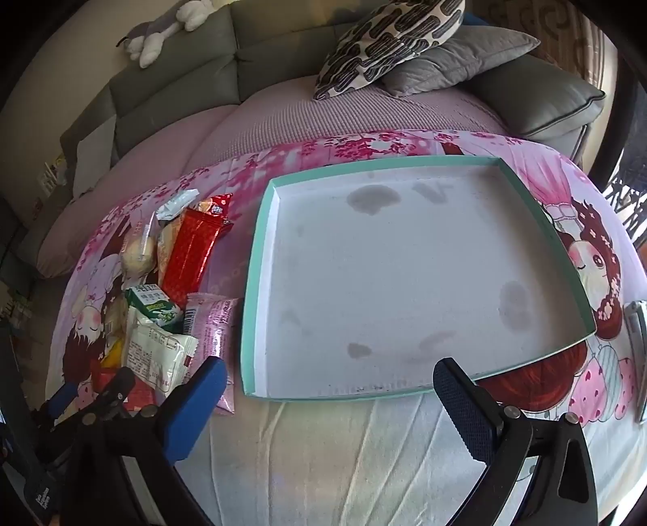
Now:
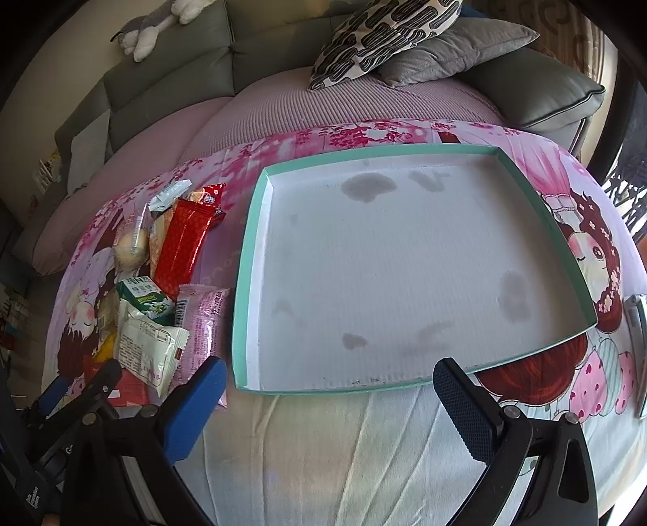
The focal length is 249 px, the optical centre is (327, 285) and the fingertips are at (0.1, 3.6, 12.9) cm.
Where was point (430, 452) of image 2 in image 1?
[432, 457]
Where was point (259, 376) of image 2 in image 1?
[266, 383]
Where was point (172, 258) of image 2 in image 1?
[180, 267]
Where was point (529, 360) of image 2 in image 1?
[529, 368]
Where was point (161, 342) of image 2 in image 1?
[170, 349]
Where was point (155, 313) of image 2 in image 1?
[164, 321]
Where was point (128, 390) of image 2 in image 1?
[135, 395]
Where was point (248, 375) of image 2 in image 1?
[255, 382]
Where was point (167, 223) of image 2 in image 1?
[175, 232]
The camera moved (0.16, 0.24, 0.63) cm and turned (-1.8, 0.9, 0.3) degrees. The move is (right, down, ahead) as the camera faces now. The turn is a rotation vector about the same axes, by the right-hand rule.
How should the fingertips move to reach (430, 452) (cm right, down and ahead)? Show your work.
In image 1: (432, 457)
Lens distortion: too large to triangulate
Depth by eye ≈ 13.0 cm
Right of the camera ≈ 6.9 cm
Down from the camera ≈ 11.2 cm
From the fingertips = (right, down, depth) − fingertips = (6.9, 11.2, 13.0) − (0.1, 3.6, 12.9) = (6.8, 7.6, 0.1) cm
Between the fingers? no
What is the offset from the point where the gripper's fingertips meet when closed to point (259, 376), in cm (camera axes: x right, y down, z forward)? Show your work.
In image 1: (266, 383)
Lens distortion: small
With the camera's turn undone = (266, 383) rotated by (1.8, -0.9, -0.3) degrees = (263, 375)
Parallax in x = 263 − 259 = 4 px, too small to triangulate
Depth by eye ≈ 17.7 cm
Right of the camera ≈ -5.3 cm
Down from the camera ≈ 7.0 cm
From the fingertips = (right, down, depth) − fingertips = (-5.3, 7.0, 17.7) − (0.1, 3.6, 12.9) = (-5.4, 3.4, 4.8) cm
Between the fingers? no
